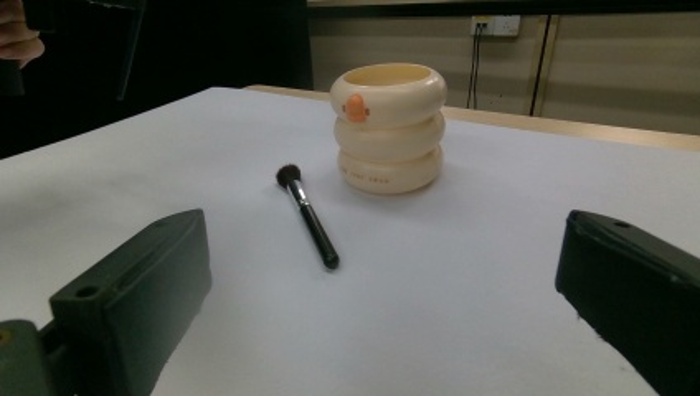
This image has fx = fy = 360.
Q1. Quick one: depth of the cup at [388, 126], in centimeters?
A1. Approximately 29.0 cm

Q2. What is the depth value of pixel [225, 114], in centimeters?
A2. Approximately 57.1 cm

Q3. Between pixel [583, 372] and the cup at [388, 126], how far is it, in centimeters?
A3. Approximately 20.2 cm

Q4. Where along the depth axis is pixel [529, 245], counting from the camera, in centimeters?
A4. Approximately 25.9 cm

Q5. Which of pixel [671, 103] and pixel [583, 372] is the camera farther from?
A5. Pixel [671, 103]

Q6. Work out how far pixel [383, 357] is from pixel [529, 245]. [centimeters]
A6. Approximately 13.9 cm

